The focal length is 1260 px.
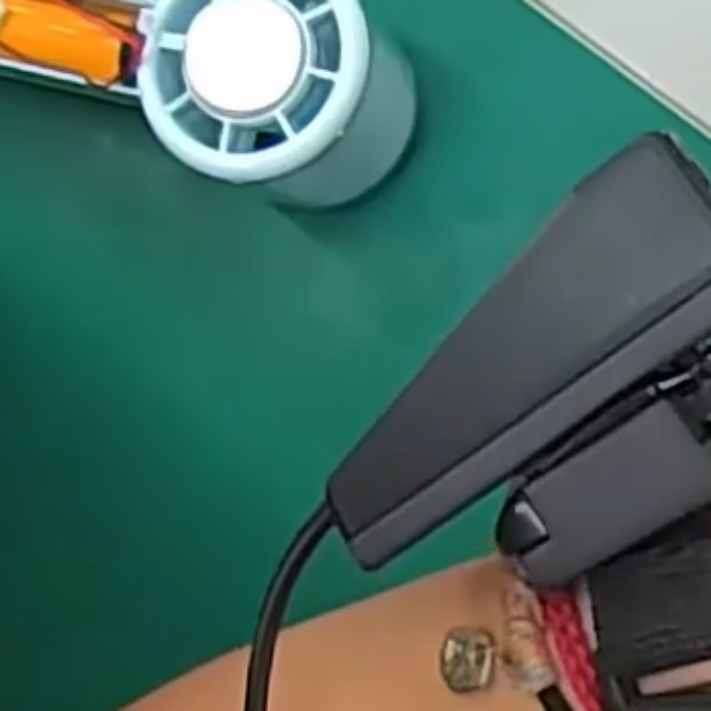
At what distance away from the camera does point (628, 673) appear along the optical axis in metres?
0.171

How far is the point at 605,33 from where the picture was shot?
341 millimetres

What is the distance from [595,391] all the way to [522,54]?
202 millimetres

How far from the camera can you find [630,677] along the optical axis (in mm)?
174

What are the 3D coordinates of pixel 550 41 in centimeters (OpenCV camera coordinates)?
(5.5, -8.8, 34.6)

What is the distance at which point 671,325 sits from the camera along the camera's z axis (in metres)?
0.163

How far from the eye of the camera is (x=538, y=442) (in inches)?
6.71

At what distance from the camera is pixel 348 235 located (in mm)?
359

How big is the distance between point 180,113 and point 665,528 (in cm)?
18.0

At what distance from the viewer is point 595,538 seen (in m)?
0.169

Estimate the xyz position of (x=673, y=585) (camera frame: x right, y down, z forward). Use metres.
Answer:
(0.042, 0.030, 0.166)

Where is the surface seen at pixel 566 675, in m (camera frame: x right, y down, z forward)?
(0.030, 0.045, 0.180)

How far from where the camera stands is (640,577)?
0.552 ft

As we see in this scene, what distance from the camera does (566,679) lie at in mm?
180
